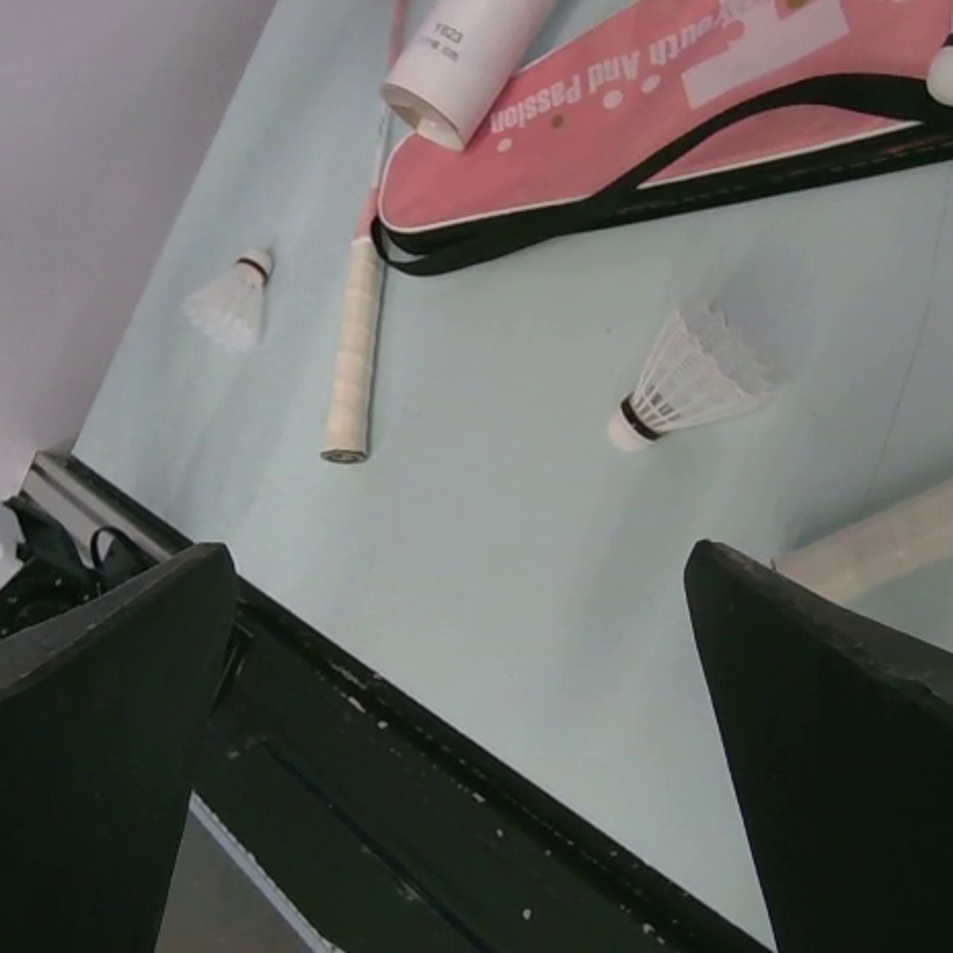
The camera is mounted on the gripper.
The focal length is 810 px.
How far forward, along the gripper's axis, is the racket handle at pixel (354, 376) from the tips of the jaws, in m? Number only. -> 0.304
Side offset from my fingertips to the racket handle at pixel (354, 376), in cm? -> left 7.3
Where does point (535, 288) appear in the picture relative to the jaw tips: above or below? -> above
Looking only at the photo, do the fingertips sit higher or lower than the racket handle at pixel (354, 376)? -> lower
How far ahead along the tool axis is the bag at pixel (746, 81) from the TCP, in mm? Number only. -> 339
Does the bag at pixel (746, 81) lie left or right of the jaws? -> right
